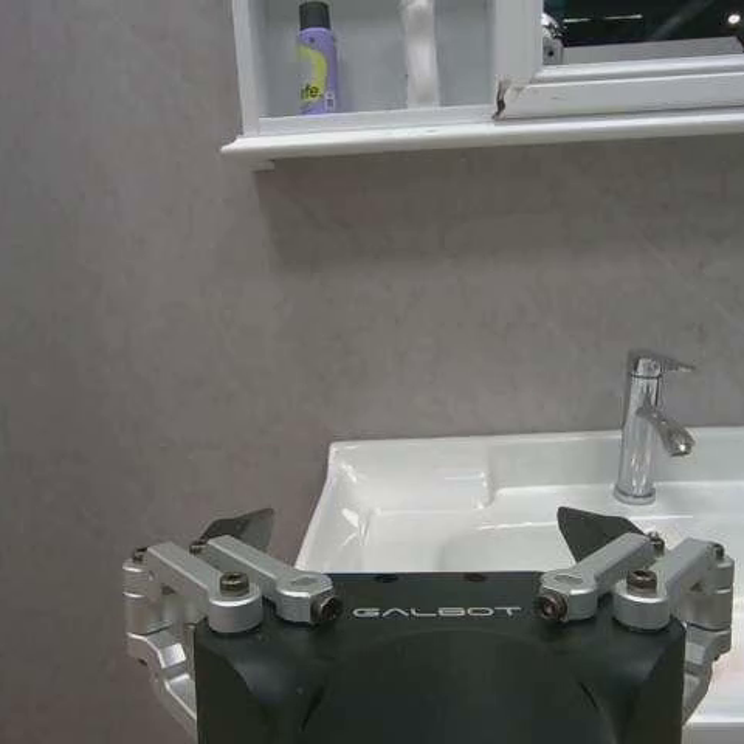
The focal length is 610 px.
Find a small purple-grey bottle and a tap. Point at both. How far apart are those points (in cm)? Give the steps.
Small purple-grey bottle: pixel (318, 53), depth ≈ 65.8 cm
Tap: pixel (647, 422), depth ≈ 72.1 cm
Gap in the image plane ≈ 55.8 cm
Depth gap = 72.1 − 65.8 = 6.3 cm
Total distance = √(gap in the image plane² + depth gap²) = √(55.8² + 6.3²) = 56.2 cm
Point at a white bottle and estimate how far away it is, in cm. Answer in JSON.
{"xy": [422, 53], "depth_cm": 64.7}
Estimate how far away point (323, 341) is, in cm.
80.4
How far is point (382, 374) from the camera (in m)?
0.811
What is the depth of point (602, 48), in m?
0.647
